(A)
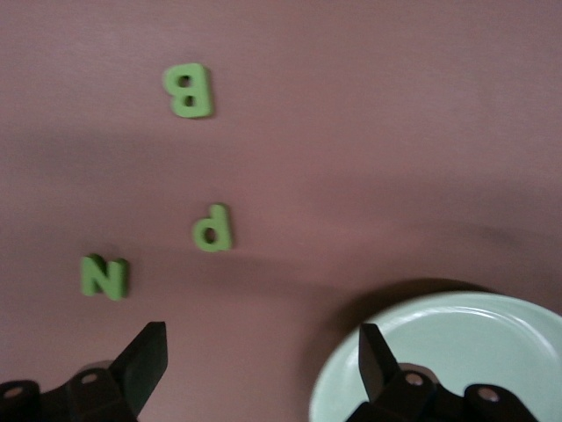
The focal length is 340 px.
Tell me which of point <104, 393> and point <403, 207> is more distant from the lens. point <403, 207>
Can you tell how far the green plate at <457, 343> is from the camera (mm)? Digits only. 241
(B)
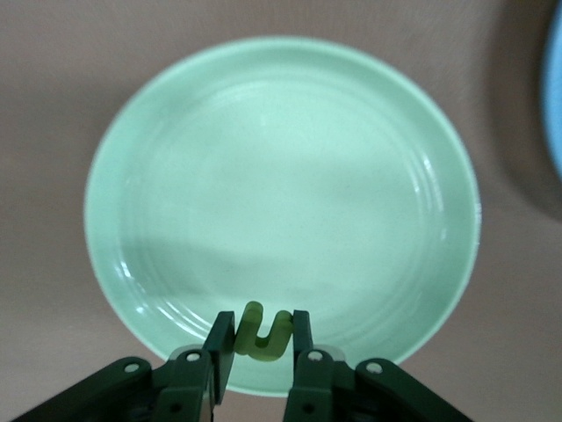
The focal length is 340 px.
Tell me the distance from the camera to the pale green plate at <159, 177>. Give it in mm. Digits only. 181
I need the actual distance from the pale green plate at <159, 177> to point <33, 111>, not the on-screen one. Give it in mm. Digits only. 73
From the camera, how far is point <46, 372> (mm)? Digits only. 241
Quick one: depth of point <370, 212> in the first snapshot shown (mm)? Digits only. 226
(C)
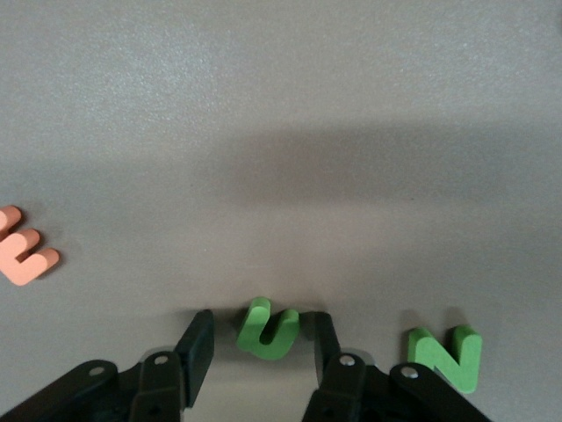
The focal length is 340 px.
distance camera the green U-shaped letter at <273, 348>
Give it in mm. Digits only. 151
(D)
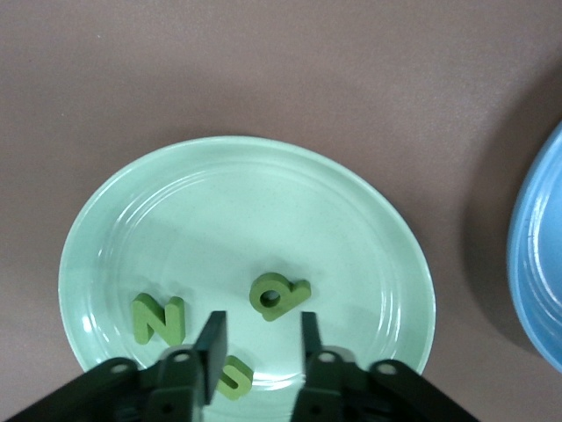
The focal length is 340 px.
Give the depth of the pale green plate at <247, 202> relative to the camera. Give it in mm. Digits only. 181
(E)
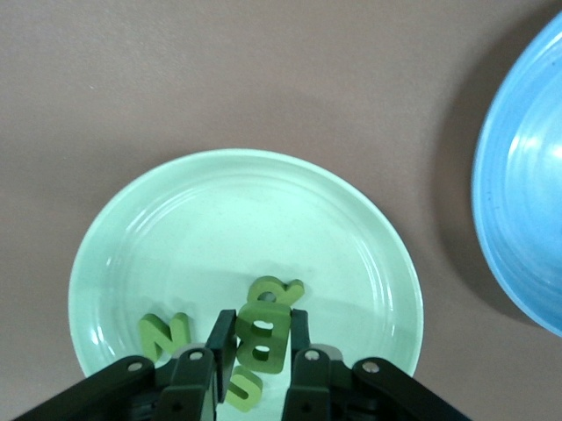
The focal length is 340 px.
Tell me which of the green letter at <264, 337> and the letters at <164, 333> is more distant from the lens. letters
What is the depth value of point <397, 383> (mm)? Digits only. 102
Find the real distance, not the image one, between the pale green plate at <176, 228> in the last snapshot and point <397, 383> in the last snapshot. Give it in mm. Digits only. 146
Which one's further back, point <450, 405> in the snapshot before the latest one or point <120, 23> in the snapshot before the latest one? point <120, 23> in the snapshot before the latest one
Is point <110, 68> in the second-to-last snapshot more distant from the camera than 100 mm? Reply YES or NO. YES
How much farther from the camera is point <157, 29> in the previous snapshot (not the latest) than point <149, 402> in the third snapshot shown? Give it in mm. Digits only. 75
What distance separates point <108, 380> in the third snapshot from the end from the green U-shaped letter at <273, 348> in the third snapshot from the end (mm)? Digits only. 68
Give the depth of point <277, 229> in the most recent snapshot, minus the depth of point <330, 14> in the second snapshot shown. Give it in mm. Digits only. 42
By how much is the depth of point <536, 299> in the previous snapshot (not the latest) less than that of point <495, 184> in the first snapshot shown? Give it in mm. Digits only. 37
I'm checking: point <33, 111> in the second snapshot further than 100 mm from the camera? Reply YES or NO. YES
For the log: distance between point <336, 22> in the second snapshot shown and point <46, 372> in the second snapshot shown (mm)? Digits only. 293
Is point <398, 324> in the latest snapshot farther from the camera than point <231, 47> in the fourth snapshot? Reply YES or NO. YES
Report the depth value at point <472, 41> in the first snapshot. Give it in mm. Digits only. 196
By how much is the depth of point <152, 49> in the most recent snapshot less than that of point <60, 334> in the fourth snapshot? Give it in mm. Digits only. 34
